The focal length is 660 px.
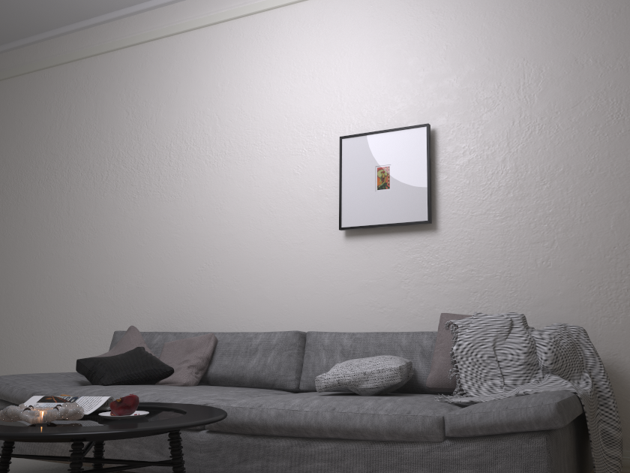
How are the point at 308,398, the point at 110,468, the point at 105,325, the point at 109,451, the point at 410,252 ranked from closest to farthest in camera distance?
the point at 110,468 → the point at 308,398 → the point at 109,451 → the point at 410,252 → the point at 105,325

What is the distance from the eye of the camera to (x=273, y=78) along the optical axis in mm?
4439

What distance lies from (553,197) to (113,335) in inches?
114

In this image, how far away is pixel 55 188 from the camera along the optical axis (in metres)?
5.38

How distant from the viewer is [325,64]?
425 centimetres

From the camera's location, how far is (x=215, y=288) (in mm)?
4443

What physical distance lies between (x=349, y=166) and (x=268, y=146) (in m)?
0.68

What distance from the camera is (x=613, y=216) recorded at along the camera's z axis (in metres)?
3.25

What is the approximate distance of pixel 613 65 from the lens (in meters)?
3.35

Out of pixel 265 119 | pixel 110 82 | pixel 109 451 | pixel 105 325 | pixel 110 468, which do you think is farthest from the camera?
pixel 110 82

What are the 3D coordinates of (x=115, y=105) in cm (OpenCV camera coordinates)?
(-152, -100, 516)

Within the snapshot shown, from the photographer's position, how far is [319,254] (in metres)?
4.08

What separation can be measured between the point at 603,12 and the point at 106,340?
152 inches

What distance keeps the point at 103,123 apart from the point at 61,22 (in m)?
0.97

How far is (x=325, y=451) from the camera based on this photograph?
2.60 metres

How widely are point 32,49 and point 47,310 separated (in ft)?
7.32

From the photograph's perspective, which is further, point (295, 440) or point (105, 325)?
point (105, 325)

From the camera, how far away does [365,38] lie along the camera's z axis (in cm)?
412

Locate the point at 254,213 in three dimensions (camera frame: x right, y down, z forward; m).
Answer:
(-0.39, -0.15, 4.37)

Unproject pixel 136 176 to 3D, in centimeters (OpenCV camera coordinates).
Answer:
(-130, -44, 495)

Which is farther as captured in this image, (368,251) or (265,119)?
(265,119)

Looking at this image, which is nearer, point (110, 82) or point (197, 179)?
point (197, 179)

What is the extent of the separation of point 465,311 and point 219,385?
4.89 ft
